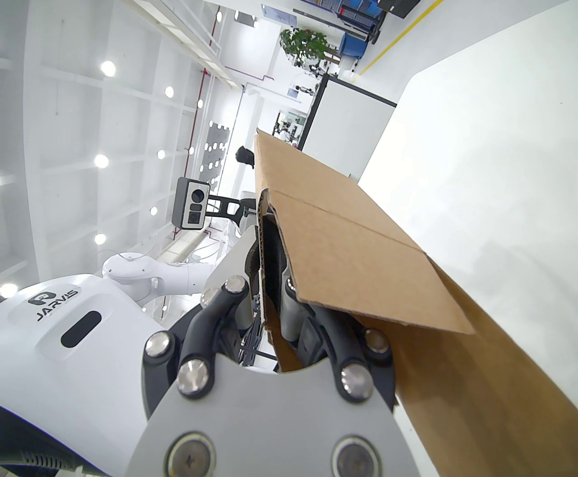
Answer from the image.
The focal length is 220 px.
[request] Tell me if the point at 130,105 is beyond 3 m from the camera. True or false?
[reply] True
[request] Is the point at 75,351 less than 0.5 m from the camera? True or false?
[reply] True
[request] Between the point at 190,39 and the point at 49,194, which is further from where the shot was taken?
[reply] The point at 190,39
[request] the point at 198,116 further from lens than the point at 187,63
True or false?
[reply] True
[request] Tell me the distance from the viewpoint to the point at 216,119.
[reply] 6.61 m
[request] Straight-line distance, the point at 130,105 to the point at 75,351?
[reply] 5.45 m
[request] How far is the point at 49,194 located from the point at 216,119?
[reply] 4.73 m
